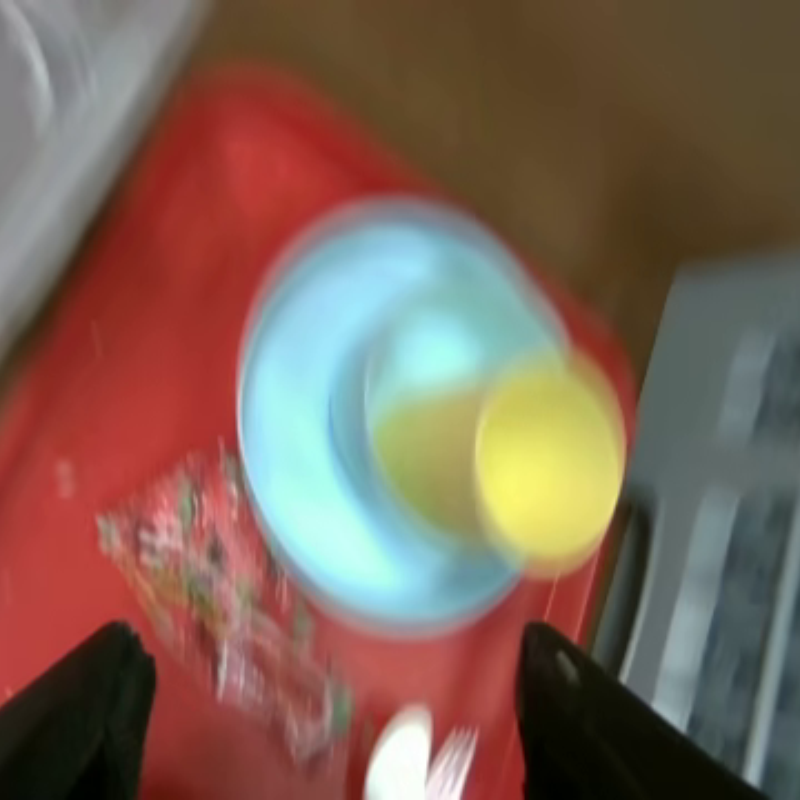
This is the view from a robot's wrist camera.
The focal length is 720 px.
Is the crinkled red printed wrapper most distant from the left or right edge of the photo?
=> right
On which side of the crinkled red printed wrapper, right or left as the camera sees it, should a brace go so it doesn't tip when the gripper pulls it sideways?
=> right
